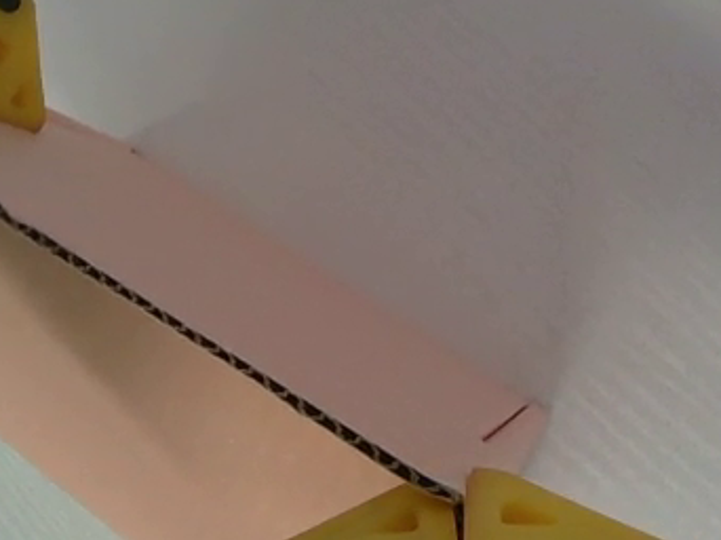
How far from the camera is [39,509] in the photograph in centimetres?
25.9

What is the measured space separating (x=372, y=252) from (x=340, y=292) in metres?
0.014

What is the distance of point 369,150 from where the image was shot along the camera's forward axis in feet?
0.735

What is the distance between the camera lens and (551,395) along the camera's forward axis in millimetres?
209

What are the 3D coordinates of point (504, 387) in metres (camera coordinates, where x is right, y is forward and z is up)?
(0.037, 0.212, -0.030)

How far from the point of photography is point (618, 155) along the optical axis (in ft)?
0.664

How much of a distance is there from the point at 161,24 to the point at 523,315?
0.136 m

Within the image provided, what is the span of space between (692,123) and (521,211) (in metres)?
0.048

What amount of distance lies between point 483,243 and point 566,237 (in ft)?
0.070

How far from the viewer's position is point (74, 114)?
255 millimetres

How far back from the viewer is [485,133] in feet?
0.700

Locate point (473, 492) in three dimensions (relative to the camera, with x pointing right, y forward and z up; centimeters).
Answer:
(1.2, 8.6, -2.3)

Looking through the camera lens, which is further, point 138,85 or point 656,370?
point 138,85

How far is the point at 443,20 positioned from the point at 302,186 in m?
0.060

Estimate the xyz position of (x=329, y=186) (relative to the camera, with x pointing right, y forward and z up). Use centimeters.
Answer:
(-0.8, 22.8, 2.3)

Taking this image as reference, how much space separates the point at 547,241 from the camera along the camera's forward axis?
0.209 meters

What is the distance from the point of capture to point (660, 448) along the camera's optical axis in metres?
0.200

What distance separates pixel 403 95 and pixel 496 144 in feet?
0.095

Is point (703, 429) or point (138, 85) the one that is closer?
point (703, 429)

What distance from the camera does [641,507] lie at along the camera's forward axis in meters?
0.202
